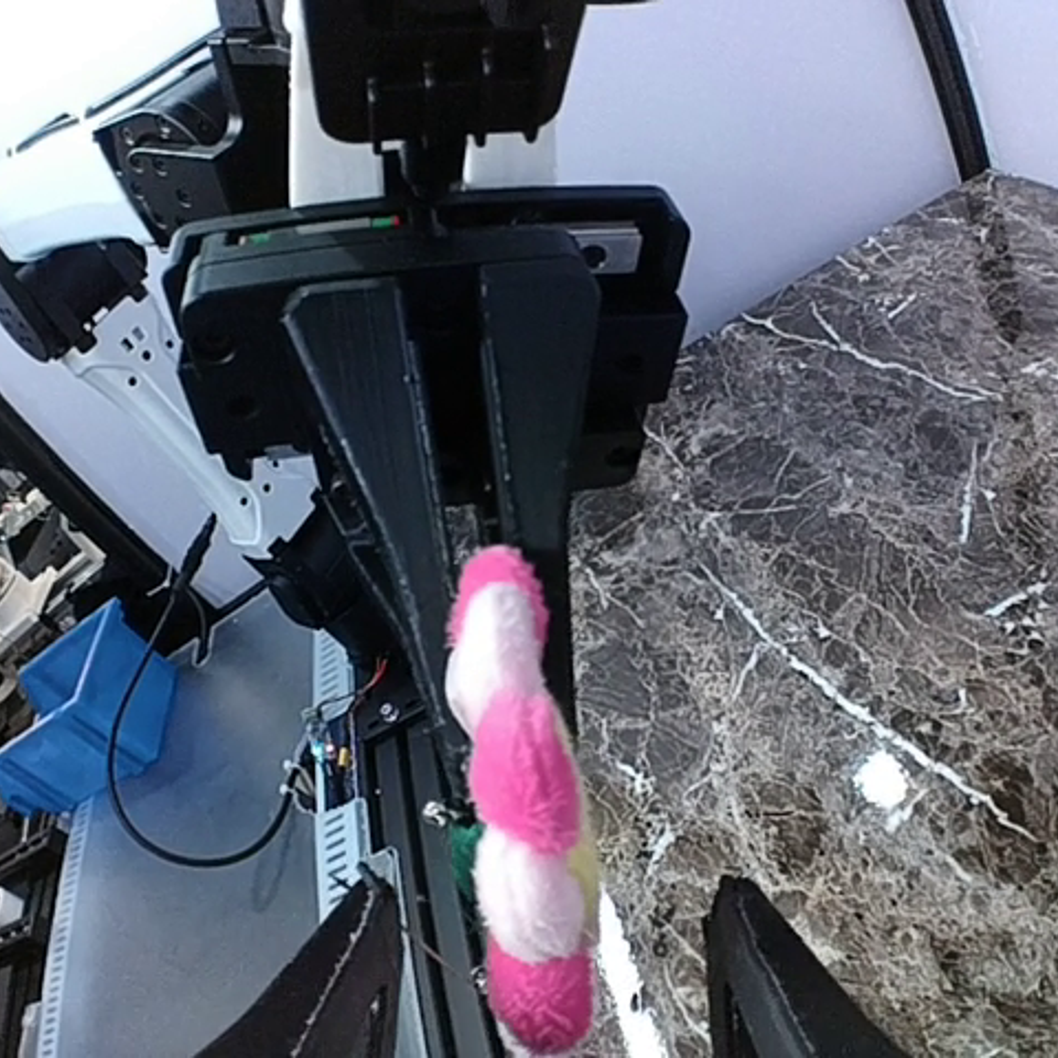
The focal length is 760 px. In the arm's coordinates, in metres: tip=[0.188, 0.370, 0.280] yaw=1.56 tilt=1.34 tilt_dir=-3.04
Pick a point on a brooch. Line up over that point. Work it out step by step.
Brooch: pixel (514, 805)
Going straight down, the gripper lands at: (557, 912)
Gap right in the picture ≈ 0.011 m, after correcting for the viewing angle (in raw pixels, the point is left of the landing spot)
Gap up in the picture ≈ -0.002 m
Picture right, in the arm's axes = (cos(yaw), sin(yaw)) = (cos(1.56), sin(1.56)) = (0.011, 1.000)
Picture up, in the arm's axes = (-sin(yaw), cos(yaw)) = (-1.000, 0.011)
Move = gap right × picture right + gap up × picture up = 0.011 × (0.011, 1.000) + (-0.002) × (-1.000, 0.011) = (0.002, 0.011) m
New position = tip + move = (0.188, 0.370) + (0.002, 0.011) = (0.190, 0.381) m
Length of the move = √(0.002² + 0.011²) = 0.011 m
Lined up before moving (within 0.02 m)? 0.011 < 0.02, so yes
